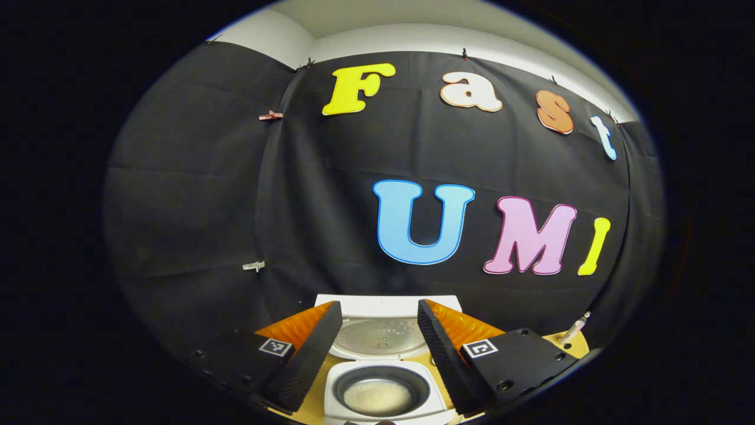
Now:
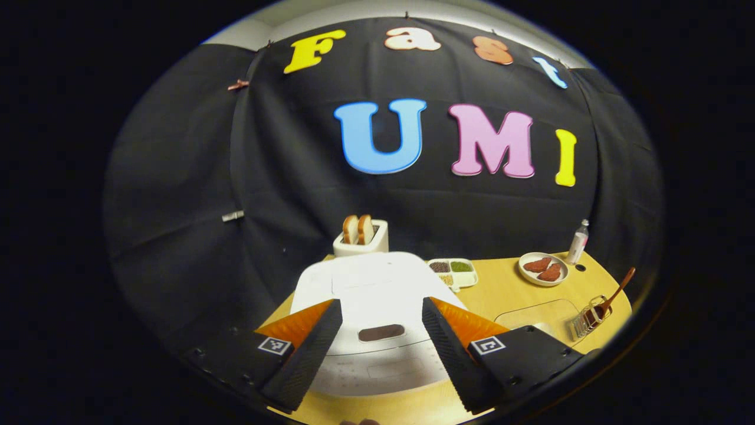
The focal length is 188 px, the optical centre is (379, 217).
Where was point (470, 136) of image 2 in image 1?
[511, 234]
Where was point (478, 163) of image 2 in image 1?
[510, 263]
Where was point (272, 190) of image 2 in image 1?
[296, 250]
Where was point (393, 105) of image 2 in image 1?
[439, 190]
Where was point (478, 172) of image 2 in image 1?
[508, 271]
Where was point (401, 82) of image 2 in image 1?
[452, 156]
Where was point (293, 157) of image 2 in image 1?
[323, 225]
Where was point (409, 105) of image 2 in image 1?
[456, 193]
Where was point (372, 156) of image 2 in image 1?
[406, 246]
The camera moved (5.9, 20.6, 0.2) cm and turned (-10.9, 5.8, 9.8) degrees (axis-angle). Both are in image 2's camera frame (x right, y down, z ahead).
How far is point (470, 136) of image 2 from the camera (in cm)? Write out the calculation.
Same point in image 1: (511, 234)
Lens distortion: too large to triangulate
Depth ≈ 54.7 cm
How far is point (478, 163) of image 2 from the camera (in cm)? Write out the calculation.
Same point in image 1: (510, 263)
Lens distortion: too large to triangulate
Depth ≈ 57.1 cm
